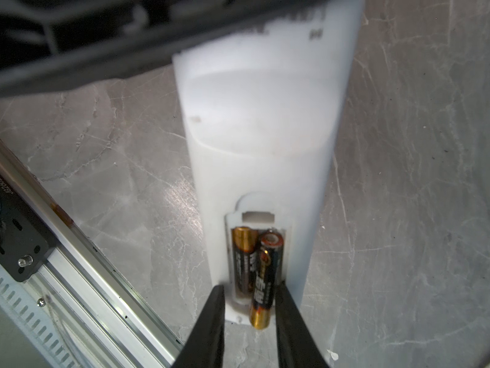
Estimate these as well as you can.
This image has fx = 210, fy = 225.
If the photo were rotated 90 degrees clockwise, would the remote at column 262, row 127 appear above or below the metal rail at column 71, row 264?
a: above b: below
b

If the photo were flipped vertically, which side would the metal rail at column 71, row 264 be on, right or left?
a: right b: left
b

If pixels are streamed from the bottom row upward, does the remote at column 262, row 127 arrive after the metal rail at column 71, row 264?
a: no b: yes
b

Would the metal rail at column 71, row 264 have a bigger row number than the remote at column 262, row 127 in an image array where row 0 is the top?
a: yes b: no
a

If depth keying removed only the more distant of the remote at column 262, row 127 and the metal rail at column 71, row 264, would the metal rail at column 71, row 264 stay in the picture?
a: no b: yes
a

